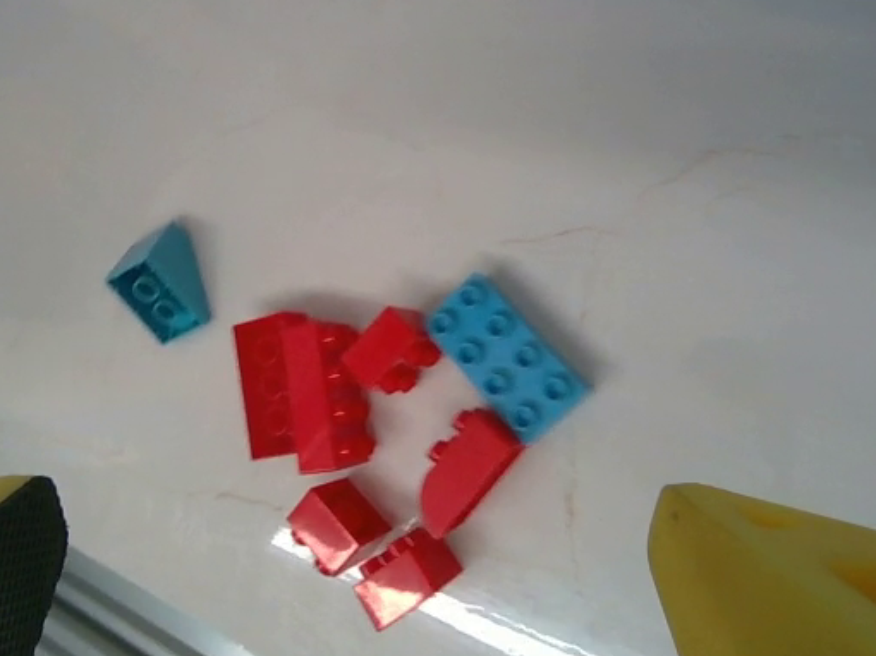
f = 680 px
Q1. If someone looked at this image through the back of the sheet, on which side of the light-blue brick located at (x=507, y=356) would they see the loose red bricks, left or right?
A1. right

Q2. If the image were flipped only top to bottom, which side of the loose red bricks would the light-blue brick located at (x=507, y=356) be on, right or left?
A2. right

